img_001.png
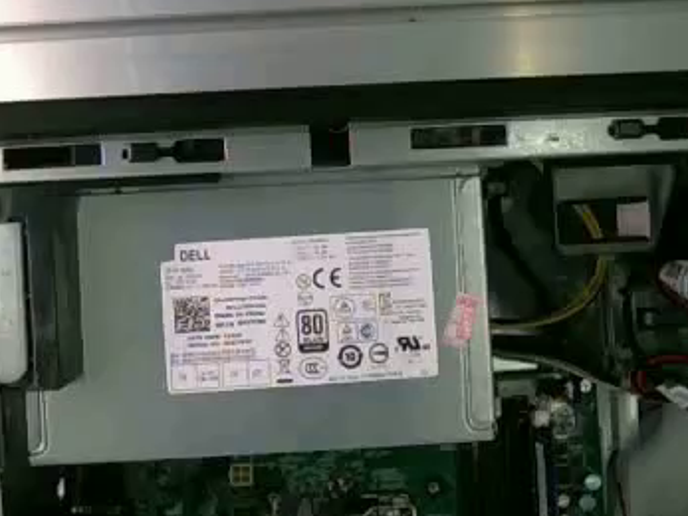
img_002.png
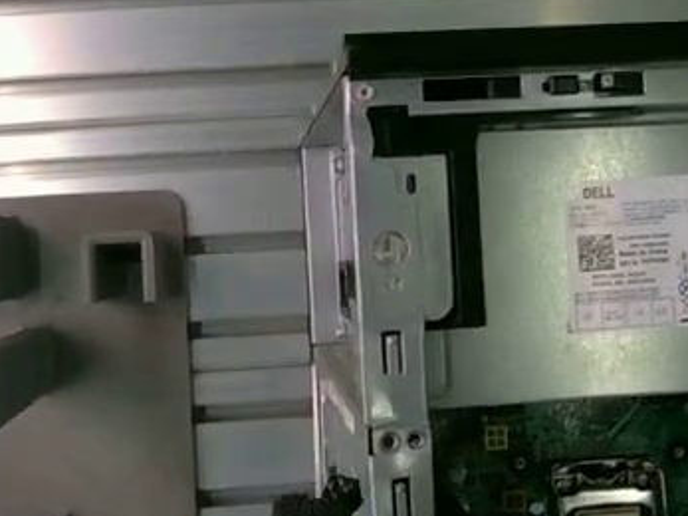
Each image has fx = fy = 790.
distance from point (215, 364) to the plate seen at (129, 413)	0.045 m
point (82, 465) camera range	0.355 m
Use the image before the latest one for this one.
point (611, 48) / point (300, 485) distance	0.261 m
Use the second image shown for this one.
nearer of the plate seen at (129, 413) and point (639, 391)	Point (639, 391)
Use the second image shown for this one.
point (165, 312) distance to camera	0.360 m
